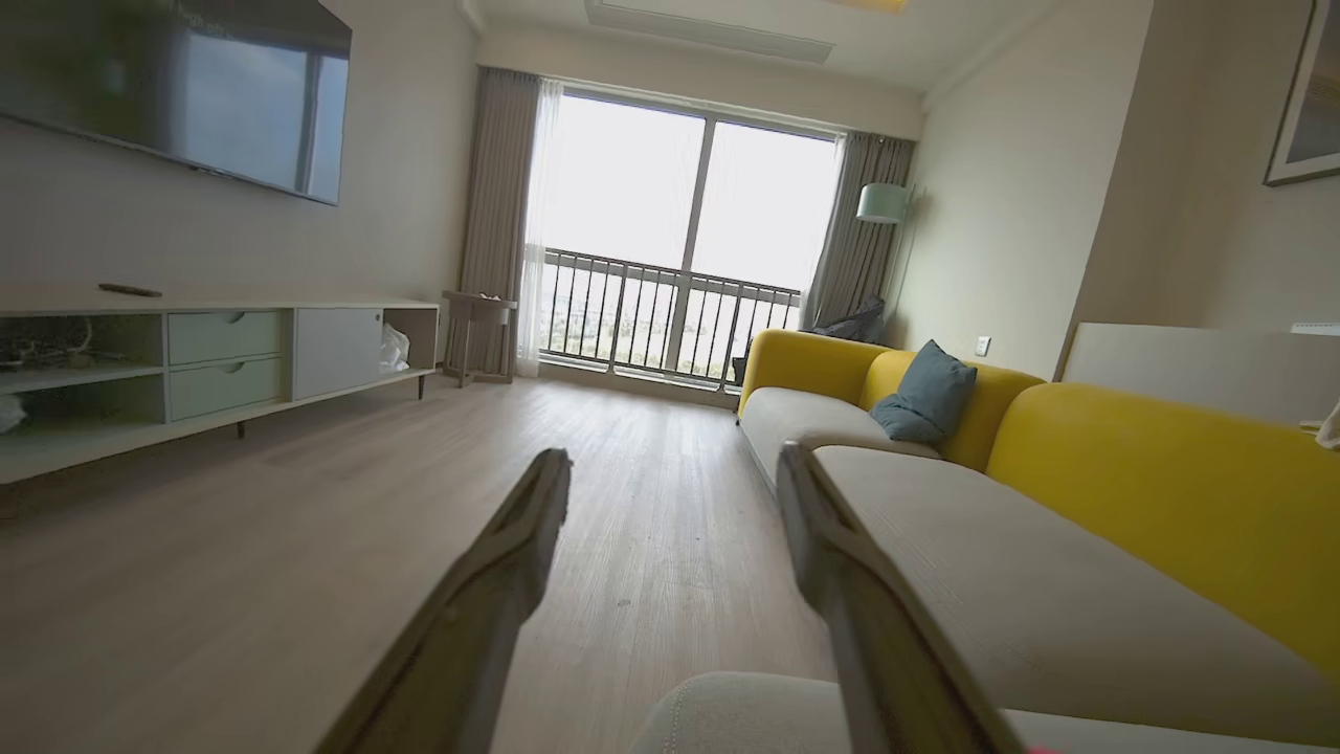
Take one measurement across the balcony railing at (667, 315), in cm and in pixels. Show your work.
True size ~ 77.2 cm
Edge pixels: (657, 374), (675, 270)
Size in the image = sqrt((675 - 657)**2 + (374 - 270)**2) = 106 px
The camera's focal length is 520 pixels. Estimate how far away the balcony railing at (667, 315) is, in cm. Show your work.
Depth = focal length * true size / size in the image = 520 * 77.2 / 106 = 378.7 cm
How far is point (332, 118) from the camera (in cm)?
203.9
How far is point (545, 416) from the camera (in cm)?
271.0
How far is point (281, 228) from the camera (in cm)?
195.6
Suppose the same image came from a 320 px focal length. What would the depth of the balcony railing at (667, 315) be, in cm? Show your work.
Depth = focal length * true size / size in the image = 320 * 77.2 / 106 = 233.1 cm
